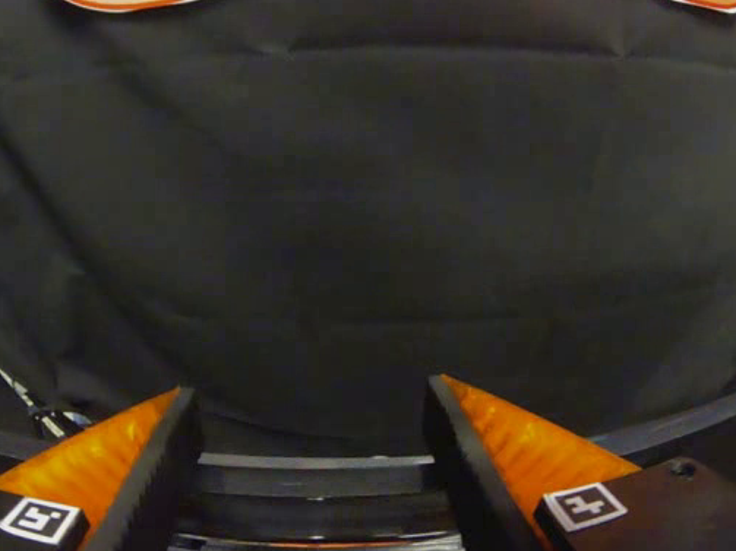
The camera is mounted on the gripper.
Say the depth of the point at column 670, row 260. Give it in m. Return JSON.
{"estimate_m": 0.561}
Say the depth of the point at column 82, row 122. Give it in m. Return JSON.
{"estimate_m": 0.424}
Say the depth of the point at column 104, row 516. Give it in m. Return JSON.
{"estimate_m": 0.077}
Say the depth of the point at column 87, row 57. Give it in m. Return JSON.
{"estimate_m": 0.375}
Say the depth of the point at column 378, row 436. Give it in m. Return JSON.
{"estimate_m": 0.788}
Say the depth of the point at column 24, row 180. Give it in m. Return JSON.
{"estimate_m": 0.472}
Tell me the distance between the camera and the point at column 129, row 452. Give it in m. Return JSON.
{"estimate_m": 0.106}
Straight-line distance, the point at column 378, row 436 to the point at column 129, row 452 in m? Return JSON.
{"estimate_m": 0.736}
